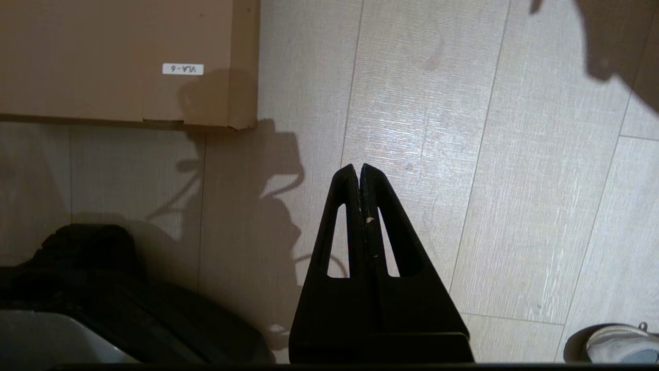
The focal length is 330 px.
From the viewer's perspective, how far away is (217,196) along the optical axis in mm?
502

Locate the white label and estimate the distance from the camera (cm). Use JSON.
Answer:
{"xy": [183, 69], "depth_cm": 32.5}

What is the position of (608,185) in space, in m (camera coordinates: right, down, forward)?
(0.413, -0.001, 0.495)

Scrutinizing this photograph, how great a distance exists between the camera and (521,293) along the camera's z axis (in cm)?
53.4

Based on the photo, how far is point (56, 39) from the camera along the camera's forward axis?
32.5cm

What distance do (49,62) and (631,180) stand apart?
2.471 feet

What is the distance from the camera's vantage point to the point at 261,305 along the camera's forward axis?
53.6cm

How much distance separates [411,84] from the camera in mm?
466

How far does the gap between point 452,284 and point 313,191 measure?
0.27m

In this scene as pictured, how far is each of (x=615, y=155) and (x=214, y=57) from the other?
55.9 centimetres

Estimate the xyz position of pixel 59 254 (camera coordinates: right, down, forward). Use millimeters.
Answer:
(-338, 84, 411)

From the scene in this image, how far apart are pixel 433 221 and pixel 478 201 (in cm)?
7.3

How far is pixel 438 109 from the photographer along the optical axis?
474 millimetres

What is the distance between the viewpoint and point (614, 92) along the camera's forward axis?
1.528 feet

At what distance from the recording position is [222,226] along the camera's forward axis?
512 mm
